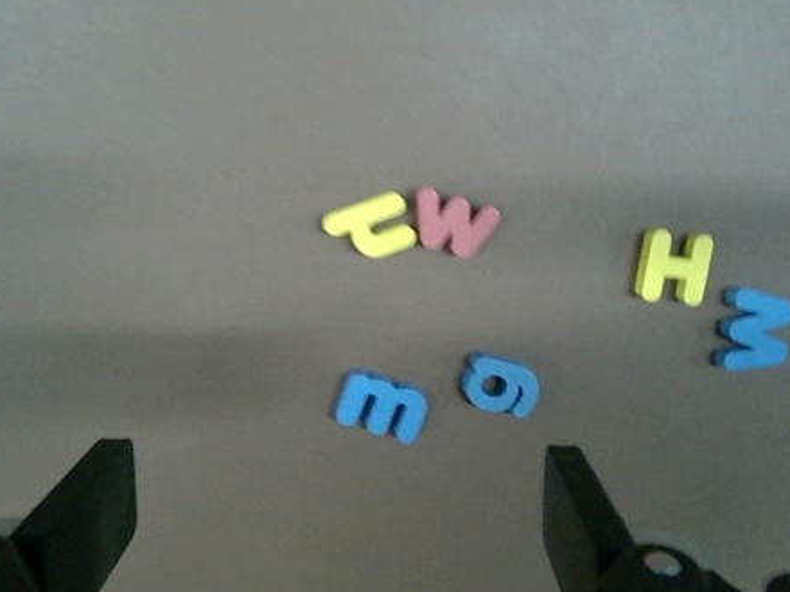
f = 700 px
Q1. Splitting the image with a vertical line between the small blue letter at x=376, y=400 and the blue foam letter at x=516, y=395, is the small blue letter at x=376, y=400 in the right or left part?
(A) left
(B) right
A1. A

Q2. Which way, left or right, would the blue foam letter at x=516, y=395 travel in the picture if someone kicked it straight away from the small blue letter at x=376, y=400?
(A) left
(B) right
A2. B

